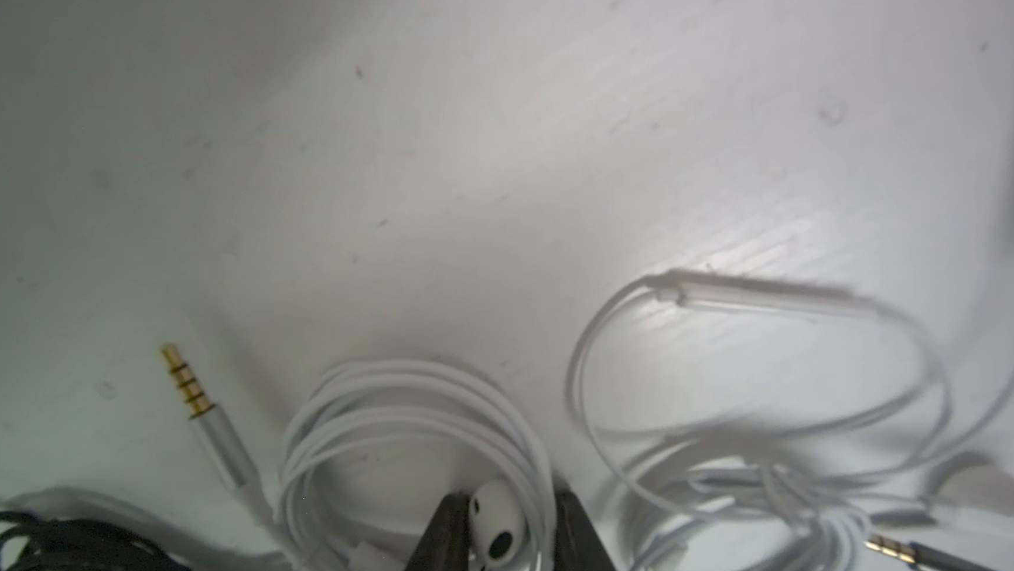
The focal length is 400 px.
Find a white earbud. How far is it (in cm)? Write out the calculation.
Pixel: (497, 526)
Edge pixels: (470, 527), (526, 519)
Size in the image = √((526 − 470)² + (527 − 519)²) = 57 px
Physical size ≈ 1.2 cm
Depth = focal length × physical size ÷ size in the image = 400 × 1.2 ÷ 57 = 8.4 cm
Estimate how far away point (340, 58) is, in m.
0.065
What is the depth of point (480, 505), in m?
0.088
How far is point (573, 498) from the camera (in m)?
0.090
